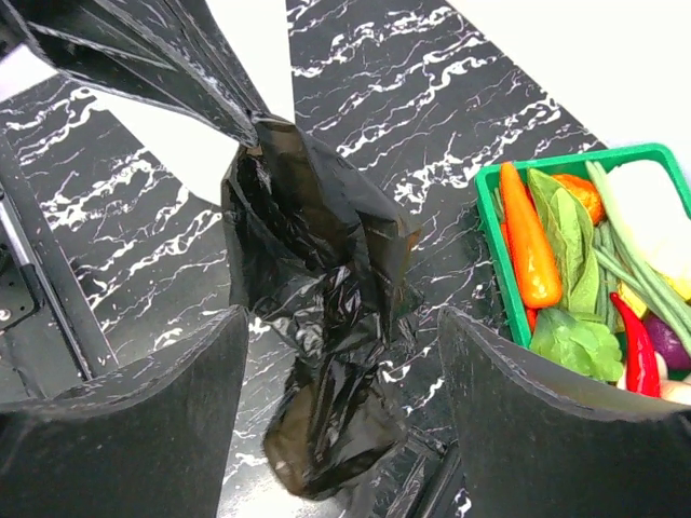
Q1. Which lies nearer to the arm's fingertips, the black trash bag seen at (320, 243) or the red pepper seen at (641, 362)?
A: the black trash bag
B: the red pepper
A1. A

